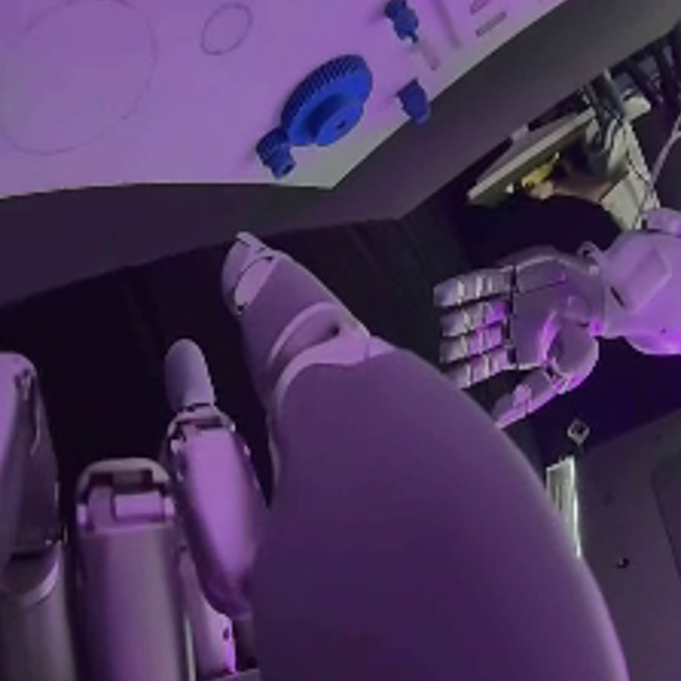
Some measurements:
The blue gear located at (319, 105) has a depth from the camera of 232 mm.
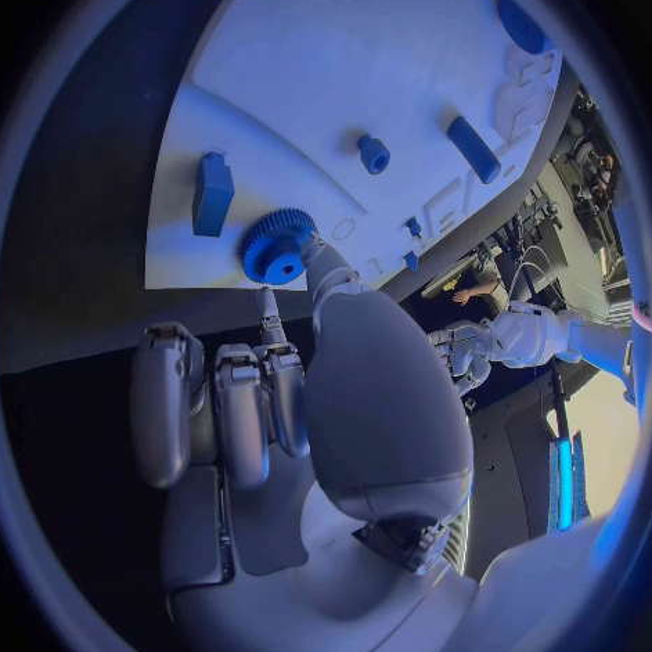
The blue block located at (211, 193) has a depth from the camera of 55 mm.
